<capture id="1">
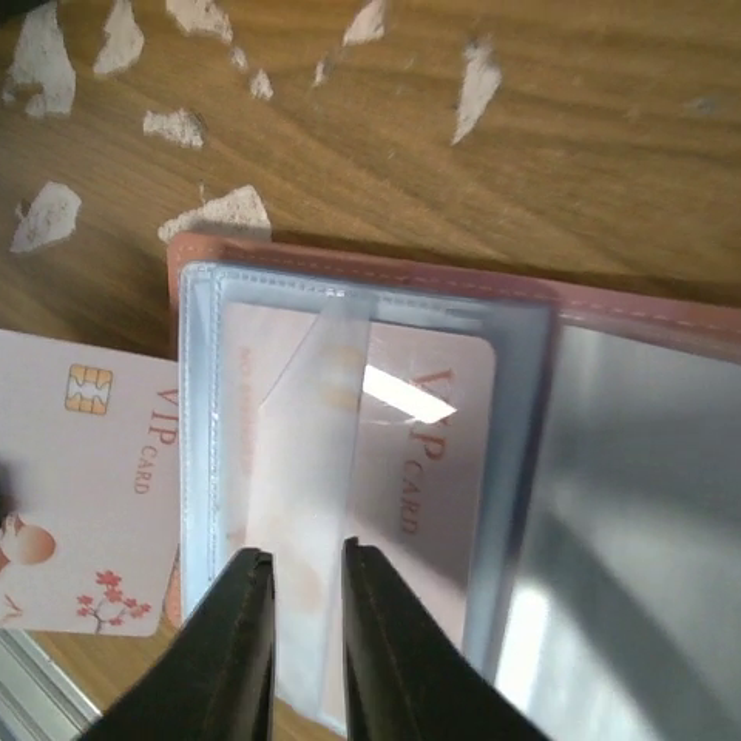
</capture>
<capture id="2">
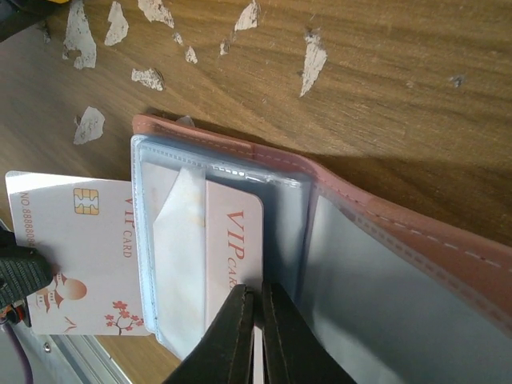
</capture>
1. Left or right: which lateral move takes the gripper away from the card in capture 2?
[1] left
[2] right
[2] right
